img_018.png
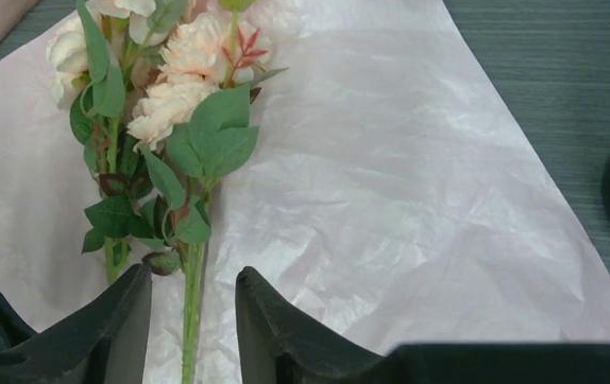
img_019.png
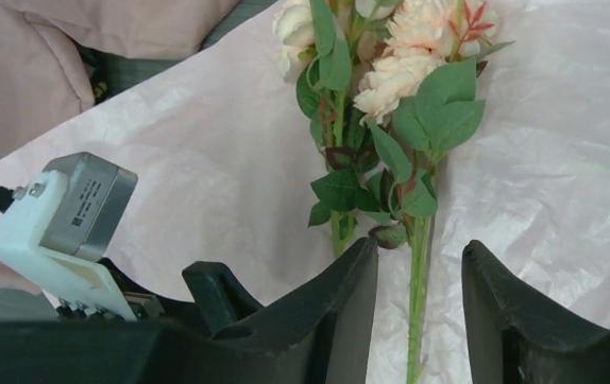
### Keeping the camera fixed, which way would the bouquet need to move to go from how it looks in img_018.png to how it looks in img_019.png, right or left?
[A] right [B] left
[A] right

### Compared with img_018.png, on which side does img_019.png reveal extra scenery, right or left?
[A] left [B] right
[A] left

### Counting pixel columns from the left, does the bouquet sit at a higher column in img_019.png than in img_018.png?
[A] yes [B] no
[A] yes

